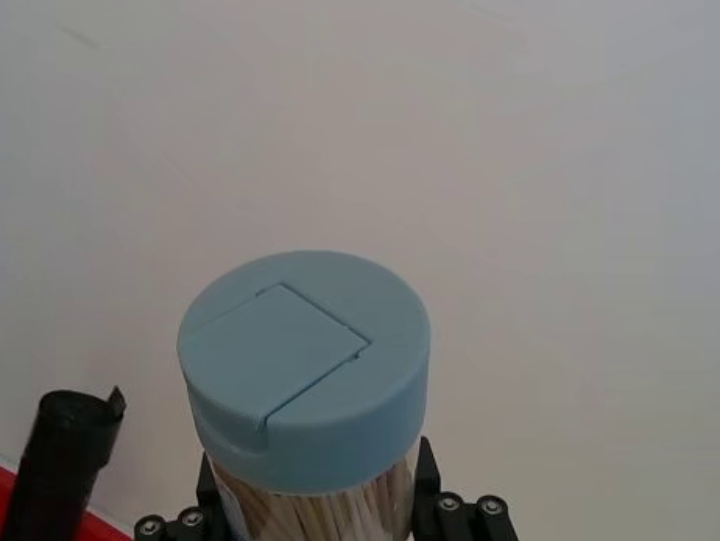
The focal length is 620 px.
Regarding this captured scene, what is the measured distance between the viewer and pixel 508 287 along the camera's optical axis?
404mm

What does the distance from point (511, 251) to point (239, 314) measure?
31.3 centimetres

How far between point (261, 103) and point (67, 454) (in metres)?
0.244

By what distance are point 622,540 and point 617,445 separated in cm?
7.2

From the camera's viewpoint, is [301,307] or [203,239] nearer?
[301,307]

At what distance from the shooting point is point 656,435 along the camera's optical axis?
1.354ft

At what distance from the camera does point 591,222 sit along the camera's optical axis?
0.386 m

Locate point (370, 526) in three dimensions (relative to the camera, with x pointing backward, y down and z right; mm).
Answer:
(-121, 50, 2)

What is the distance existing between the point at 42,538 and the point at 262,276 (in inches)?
12.77

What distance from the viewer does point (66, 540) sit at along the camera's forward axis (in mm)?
352

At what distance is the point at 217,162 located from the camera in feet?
1.352

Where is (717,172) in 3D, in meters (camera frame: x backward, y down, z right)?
(-0.366, -0.056, 0.201)

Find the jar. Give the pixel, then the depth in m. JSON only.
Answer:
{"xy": [306, 415], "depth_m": 0.092}

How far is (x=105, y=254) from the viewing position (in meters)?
0.440

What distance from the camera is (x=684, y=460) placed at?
414 millimetres

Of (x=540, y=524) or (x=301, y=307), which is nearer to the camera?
(x=301, y=307)

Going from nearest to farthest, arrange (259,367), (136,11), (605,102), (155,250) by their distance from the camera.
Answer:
1. (259,367)
2. (605,102)
3. (136,11)
4. (155,250)

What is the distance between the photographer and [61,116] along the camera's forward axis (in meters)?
0.419
